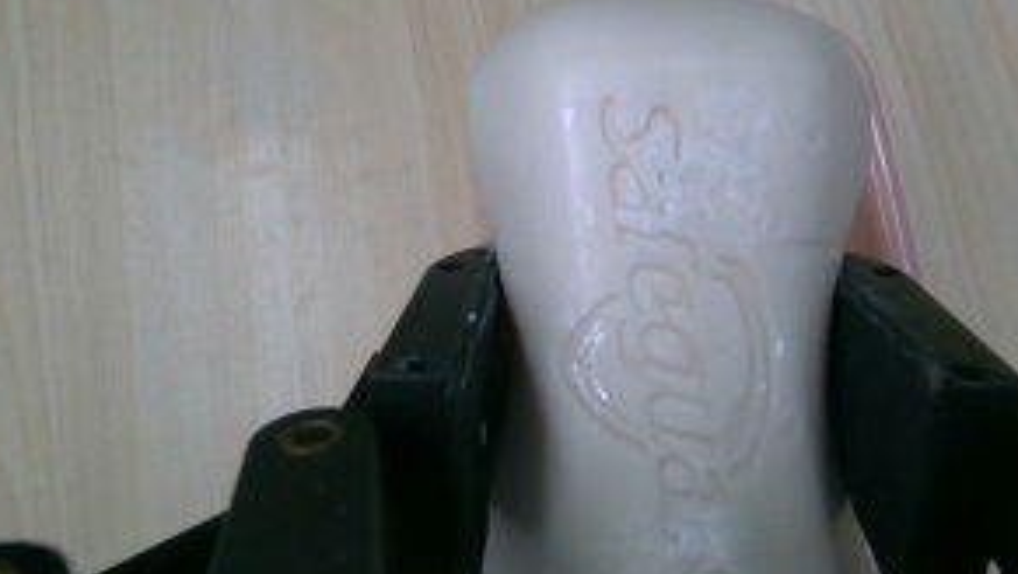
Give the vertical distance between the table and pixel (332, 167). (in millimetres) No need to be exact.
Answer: 0 millimetres
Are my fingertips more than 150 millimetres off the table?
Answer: no
